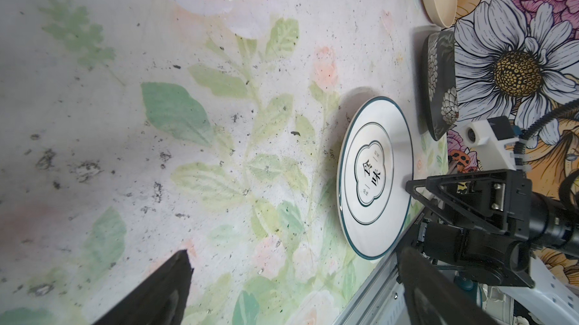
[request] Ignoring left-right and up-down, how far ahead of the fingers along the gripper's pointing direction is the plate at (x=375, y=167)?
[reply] 20.0 centimeters
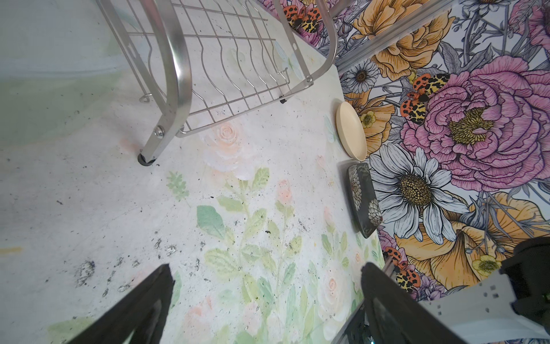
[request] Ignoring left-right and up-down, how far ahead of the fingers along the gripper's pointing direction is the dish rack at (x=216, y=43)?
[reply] 33.1 centimeters
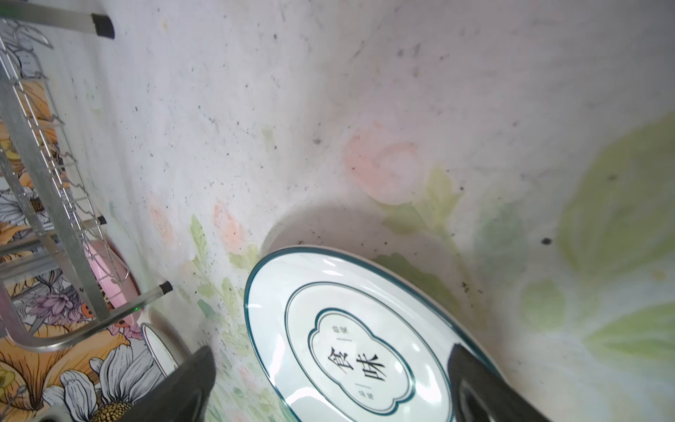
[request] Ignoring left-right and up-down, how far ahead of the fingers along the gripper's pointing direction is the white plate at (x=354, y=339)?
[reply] 4.9 centimeters
